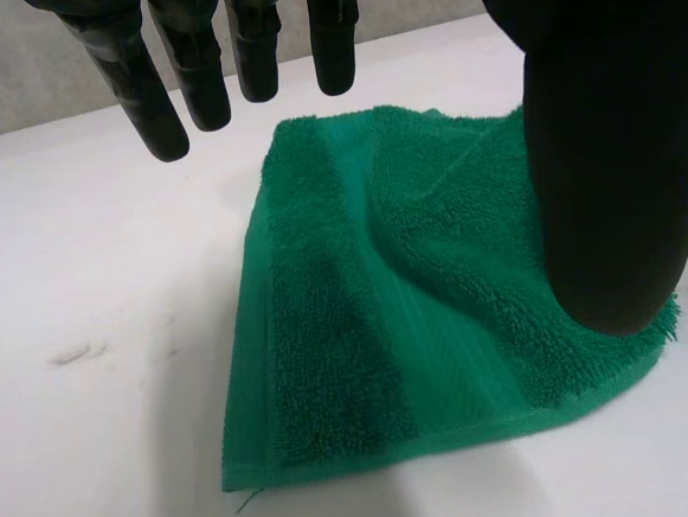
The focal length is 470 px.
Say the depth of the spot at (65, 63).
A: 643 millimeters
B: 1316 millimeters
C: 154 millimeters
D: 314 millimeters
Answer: A
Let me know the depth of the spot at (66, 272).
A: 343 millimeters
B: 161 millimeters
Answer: A
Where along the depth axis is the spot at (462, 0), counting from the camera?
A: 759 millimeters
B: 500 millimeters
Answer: A
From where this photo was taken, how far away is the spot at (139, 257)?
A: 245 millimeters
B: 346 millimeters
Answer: B
